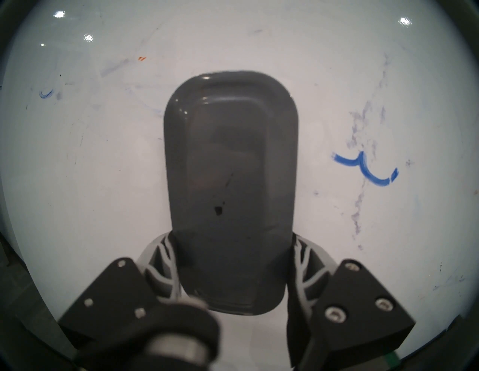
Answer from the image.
i need the depth for the short blue wavy stroke at pixel (x=365, y=168)
Answer: roughly 8.9 centimetres
In the real world, how wide is the dark grey eraser at pixel (x=230, y=168)?
Answer: roughly 6.0 centimetres
How far is the dark grey eraser at pixel (x=230, y=168) from me, looking through this camera?
Answer: roughly 7.7 centimetres
